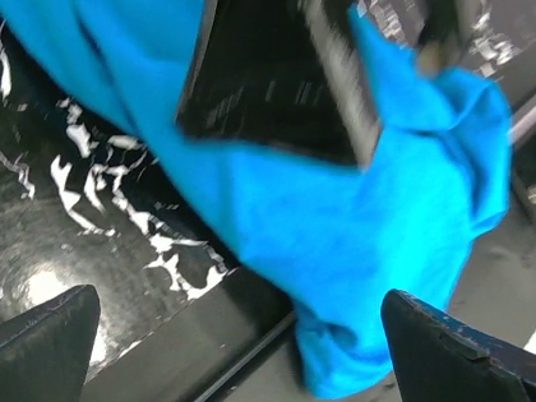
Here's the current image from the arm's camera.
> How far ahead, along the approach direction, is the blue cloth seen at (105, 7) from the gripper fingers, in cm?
roughly 11.3 cm
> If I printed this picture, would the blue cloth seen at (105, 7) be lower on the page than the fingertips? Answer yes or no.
no
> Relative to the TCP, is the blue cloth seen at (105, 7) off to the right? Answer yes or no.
no
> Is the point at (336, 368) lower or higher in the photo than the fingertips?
lower
